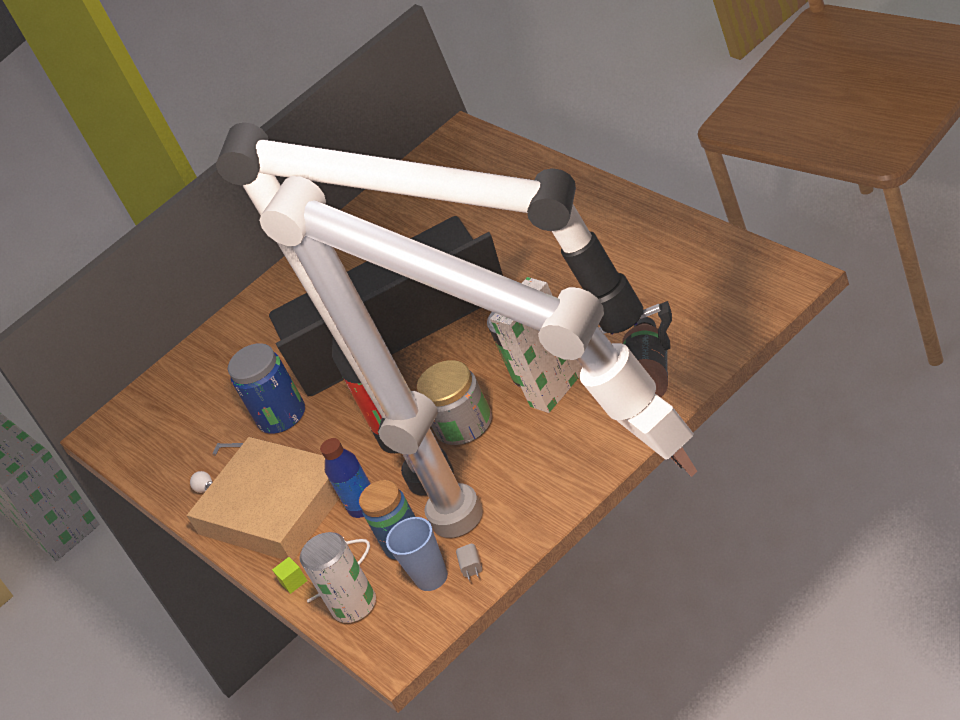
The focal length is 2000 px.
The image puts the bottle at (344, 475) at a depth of 2.81 meters.
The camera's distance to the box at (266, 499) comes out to 2.90 meters.
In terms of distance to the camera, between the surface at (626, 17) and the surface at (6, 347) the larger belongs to the surface at (626, 17).
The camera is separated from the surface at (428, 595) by 2.71 meters.
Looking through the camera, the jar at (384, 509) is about 2.71 meters away.
